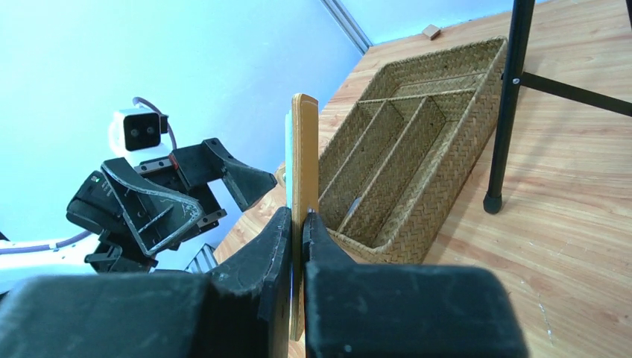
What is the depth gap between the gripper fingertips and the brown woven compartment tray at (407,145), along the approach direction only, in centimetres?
24.7
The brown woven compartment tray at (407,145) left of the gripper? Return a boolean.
False
